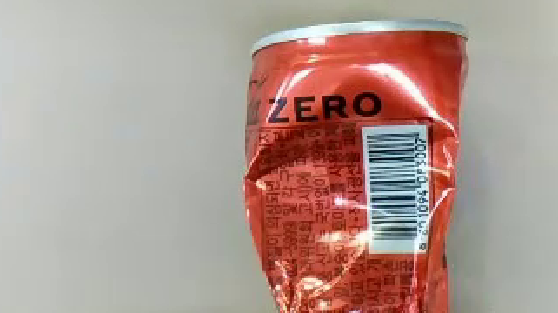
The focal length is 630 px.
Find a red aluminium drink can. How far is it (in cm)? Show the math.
Position in the image: (353, 101)
Edges: (272, 286), (446, 294)
Size in the image = √((446 - 272)² + (294 - 286)²) = 174 px
Real size ≈ 3.8 cm
Distance from the camera = focal length × real size / size in the image = 630 × 3.8 / 174 = 13.8 cm
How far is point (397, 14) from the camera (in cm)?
16.7
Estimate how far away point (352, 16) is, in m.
0.167
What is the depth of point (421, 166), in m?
0.127
